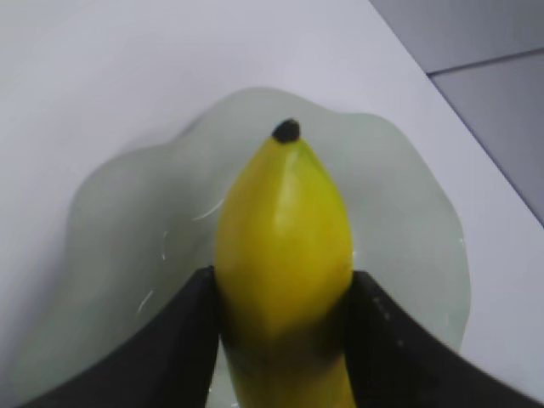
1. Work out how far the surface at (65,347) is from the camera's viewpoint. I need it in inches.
The camera is 7 in from the surface at (65,347).
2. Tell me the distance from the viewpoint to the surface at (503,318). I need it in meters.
It's 0.33 m away.
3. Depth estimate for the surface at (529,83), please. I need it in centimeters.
Its depth is about 24 cm.
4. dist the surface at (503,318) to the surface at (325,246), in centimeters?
About 30 cm.
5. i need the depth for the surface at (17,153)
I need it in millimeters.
Maybe 185 mm.
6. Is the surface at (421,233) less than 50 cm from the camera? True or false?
True
